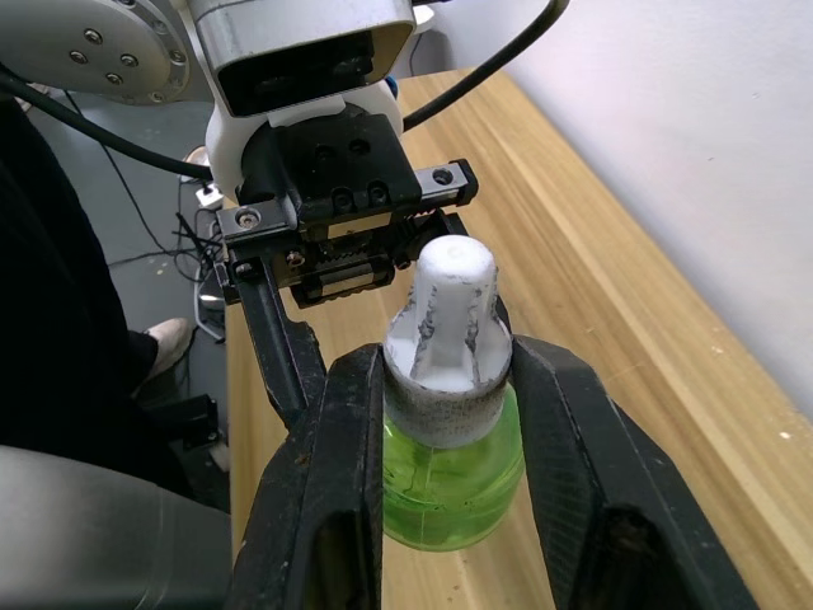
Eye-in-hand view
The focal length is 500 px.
For grasp planning: is the width of the white cap near (447, 348) more than 1 cm? Answer yes or no. yes
To get to the white cap near (447, 348), does the bottle need to travel up or down in the frame? up
